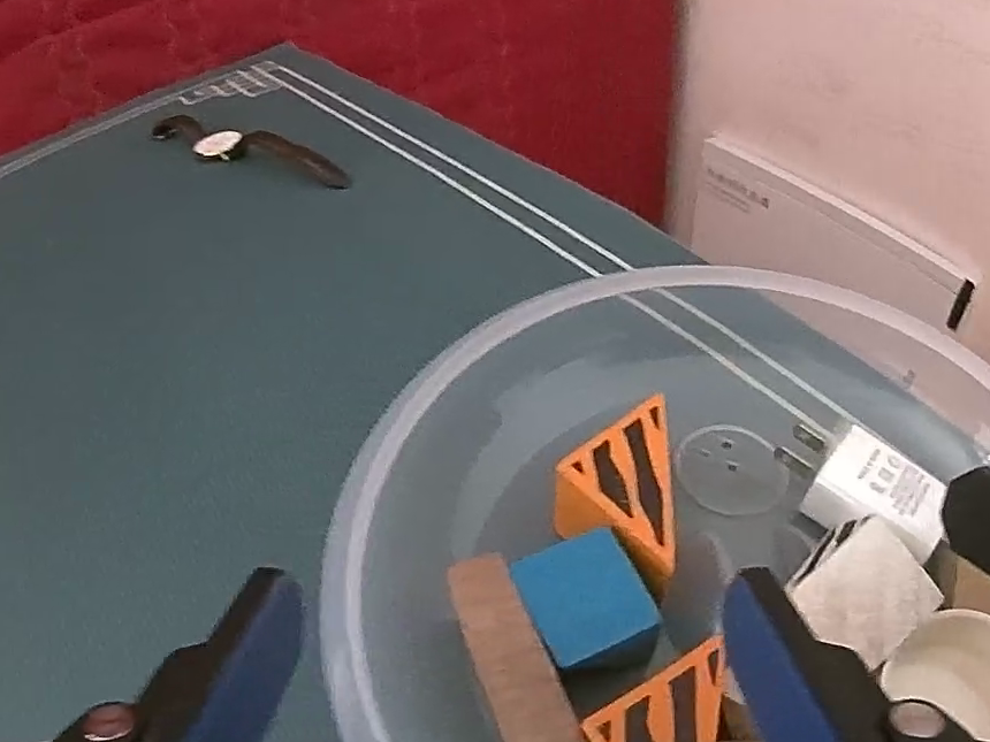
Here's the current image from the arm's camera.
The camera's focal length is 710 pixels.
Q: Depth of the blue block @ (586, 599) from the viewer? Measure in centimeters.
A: 15.9 centimeters
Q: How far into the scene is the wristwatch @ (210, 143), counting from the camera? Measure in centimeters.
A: 38.5 centimeters
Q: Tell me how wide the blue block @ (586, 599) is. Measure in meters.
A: 0.027 meters
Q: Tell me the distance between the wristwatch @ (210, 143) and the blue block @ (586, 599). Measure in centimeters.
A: 36.3 centimeters
